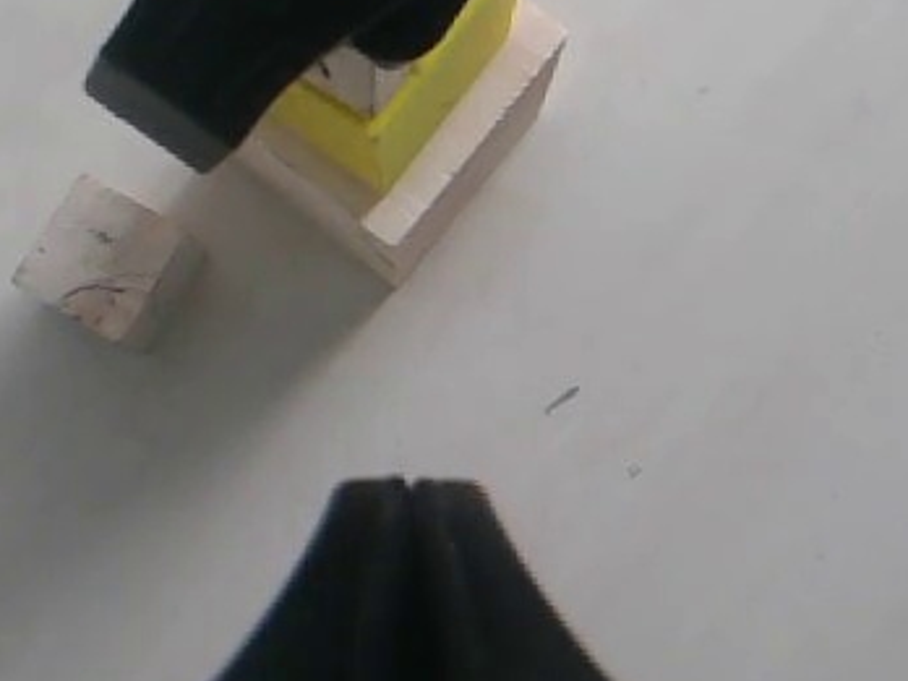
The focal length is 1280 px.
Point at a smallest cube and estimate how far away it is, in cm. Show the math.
Position in the image: (113, 264)
Edge pixels: (78, 320), (146, 209)
Span in the image = sqrt((146 - 78)^2 + (320 - 209)^2) = 130 px
Physical span: about 3.9 cm
Distance = focal length * physical span / span in the image = 1280 * 3.9 / 130 = 38.4 cm
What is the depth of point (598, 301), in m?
0.42
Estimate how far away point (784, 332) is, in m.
0.42
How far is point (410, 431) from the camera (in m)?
0.41
